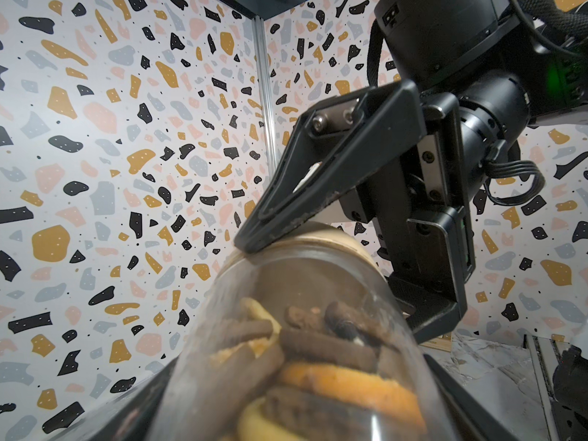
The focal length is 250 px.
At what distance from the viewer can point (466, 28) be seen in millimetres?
135

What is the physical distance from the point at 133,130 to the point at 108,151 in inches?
2.86

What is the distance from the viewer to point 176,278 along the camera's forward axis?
671 mm

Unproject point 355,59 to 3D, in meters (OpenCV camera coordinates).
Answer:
(0.182, -0.442, 0.735)

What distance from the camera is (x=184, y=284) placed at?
686 mm

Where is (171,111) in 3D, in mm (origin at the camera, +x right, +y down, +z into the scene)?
(-316, -264, 667)

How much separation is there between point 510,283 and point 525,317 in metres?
0.080

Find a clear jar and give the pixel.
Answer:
[300,344]

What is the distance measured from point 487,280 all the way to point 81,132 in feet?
3.177

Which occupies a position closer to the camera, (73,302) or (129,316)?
(73,302)

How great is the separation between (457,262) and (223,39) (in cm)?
90.9

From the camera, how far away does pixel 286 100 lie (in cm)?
88.4

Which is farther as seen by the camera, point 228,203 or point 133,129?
point 228,203

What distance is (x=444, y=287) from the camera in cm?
13.5

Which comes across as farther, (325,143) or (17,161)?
(17,161)

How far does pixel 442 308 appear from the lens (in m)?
0.134

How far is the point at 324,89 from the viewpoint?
79.7 cm

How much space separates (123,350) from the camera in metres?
0.575
